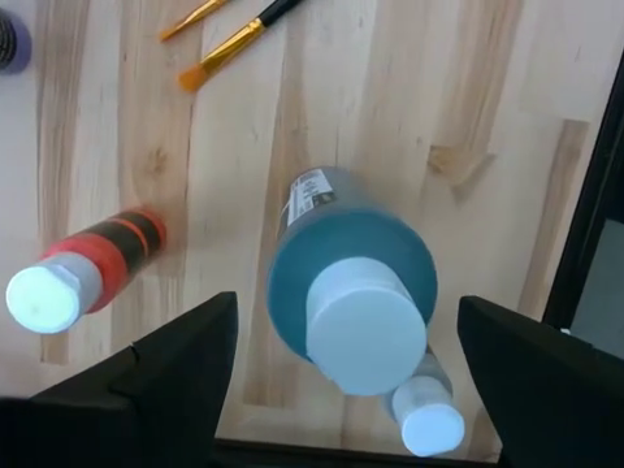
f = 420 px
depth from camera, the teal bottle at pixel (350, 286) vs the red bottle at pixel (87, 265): closer
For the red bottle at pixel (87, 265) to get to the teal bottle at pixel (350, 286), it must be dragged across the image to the right.
